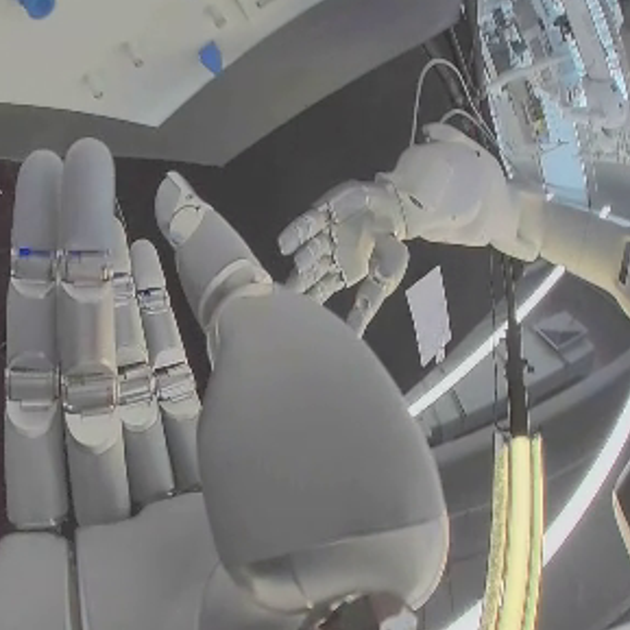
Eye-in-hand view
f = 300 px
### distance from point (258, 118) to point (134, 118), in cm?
approx. 32.4 cm

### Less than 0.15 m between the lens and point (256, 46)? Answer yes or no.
no

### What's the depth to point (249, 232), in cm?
approx. 98.0 cm

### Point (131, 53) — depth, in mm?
approx. 167 mm

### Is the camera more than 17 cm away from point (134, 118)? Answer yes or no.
yes

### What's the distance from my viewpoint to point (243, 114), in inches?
approx. 19.0 in

